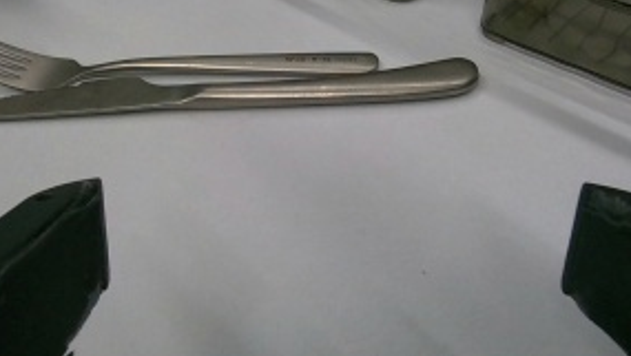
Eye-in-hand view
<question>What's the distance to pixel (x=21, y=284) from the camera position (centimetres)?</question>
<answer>6.0 centimetres</answer>
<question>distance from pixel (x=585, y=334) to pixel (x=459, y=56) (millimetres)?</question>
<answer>114 millimetres</answer>
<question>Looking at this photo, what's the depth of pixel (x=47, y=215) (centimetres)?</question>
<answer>6.9 centimetres</answer>
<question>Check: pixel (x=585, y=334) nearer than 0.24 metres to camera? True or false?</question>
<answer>true</answer>
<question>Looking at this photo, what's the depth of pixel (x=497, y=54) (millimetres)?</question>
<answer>195 millimetres</answer>
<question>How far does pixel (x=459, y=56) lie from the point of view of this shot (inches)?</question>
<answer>7.7 inches</answer>
